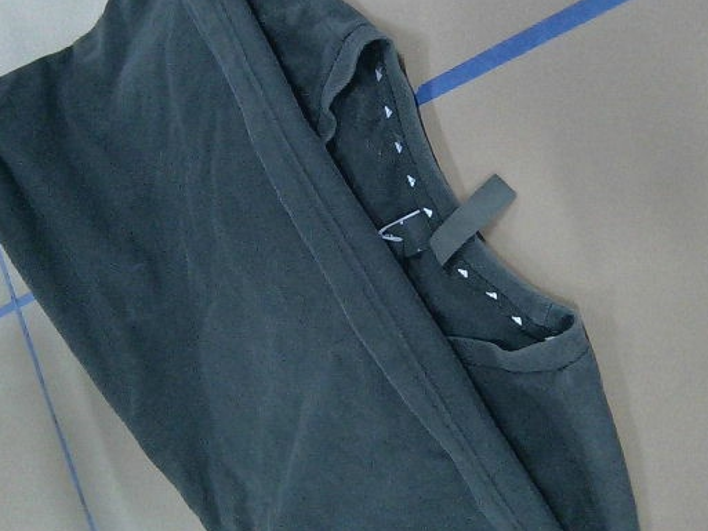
- The point at 207,152 to the point at 265,299, how far?
[A] 10.5cm
[B] 18.6cm
[C] 5.9cm
[D] 33.2cm
- A
- The point at 580,426 to the point at 649,237, how far?
[A] 21.3cm
[B] 10.2cm
- B
- The point at 504,214 to the point at 418,304, how far?
[A] 6.8cm
[B] 14.3cm
- A
- From the camera, how far is the point at 580,426?
[A] 31.6cm
[B] 102.9cm
[C] 57.0cm
- A
- Is the point at 504,214 or is the point at 265,299 the farther one from the camera?
[A] the point at 504,214
[B] the point at 265,299
- B
- How far back from the lens is the point at 207,152?
[A] 29.5cm
[B] 20.4cm
[C] 61.4cm
[D] 42.5cm
- D
- What depth would a depth sensor at the camera report for the point at 649,237?
[A] 28.2cm
[B] 6.1cm
[C] 2.8cm
[D] 13.1cm
- A
